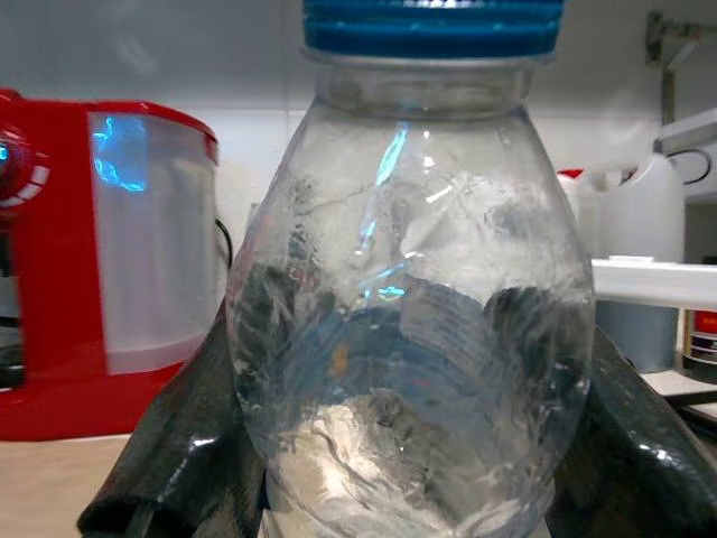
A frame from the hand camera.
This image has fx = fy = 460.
[request] how far is the surface at (234, 445) from the surface at (670, 47) in real life
Roughly is fine.
[reply] 866 mm or so.
[request] In this image, is the surface at (592, 428) over 90 mm away from the camera? (Y/N)
[reply] N
[request] Measure the surface at (673, 378) to the surface at (63, 386), straight line. Roughly is fine.
[reply] About 594 mm apart.
